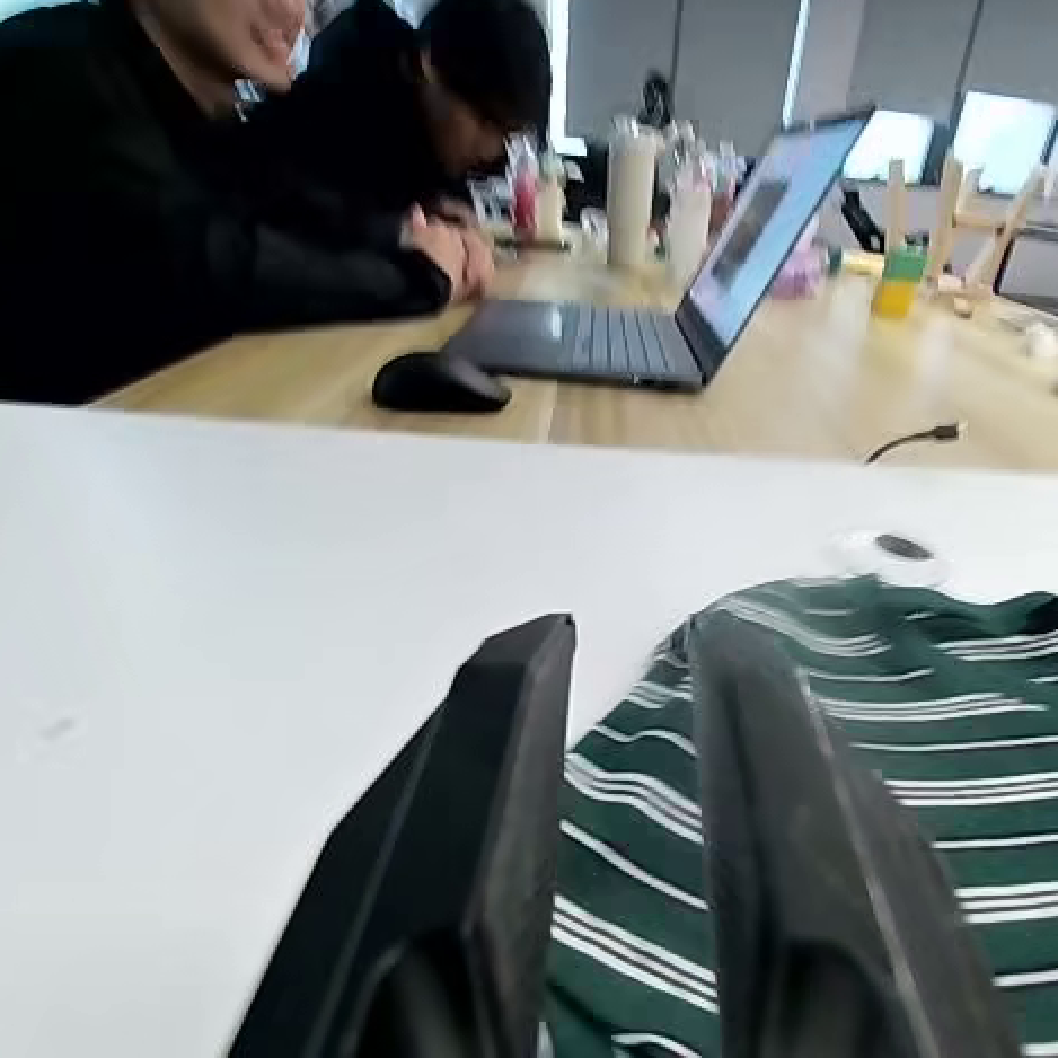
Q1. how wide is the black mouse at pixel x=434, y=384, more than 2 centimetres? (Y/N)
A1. Y.

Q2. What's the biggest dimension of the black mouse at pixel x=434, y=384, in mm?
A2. close to 85 millimetres

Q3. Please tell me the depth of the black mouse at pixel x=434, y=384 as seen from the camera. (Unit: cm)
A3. It's roughly 45.9 centimetres from the lens.

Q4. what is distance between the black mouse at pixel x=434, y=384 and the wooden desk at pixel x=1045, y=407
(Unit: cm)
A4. Estimated: 52.0 centimetres.

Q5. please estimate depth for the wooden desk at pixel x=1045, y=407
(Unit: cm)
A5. That's 60.0 centimetres.

